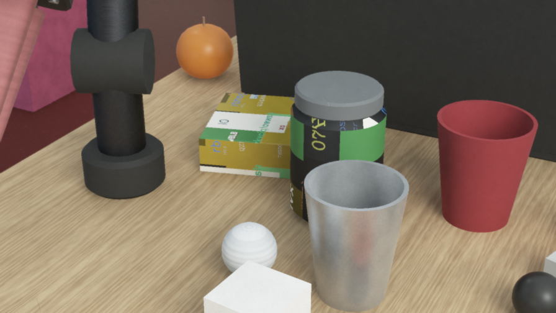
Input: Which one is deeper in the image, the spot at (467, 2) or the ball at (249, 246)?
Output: the spot at (467, 2)
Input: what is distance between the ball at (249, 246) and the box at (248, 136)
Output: 17.1 centimetres
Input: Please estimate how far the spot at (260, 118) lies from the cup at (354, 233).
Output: 25.7 centimetres
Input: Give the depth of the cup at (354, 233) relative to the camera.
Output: 53.0 centimetres
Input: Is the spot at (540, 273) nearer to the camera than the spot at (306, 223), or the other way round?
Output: the spot at (540, 273)
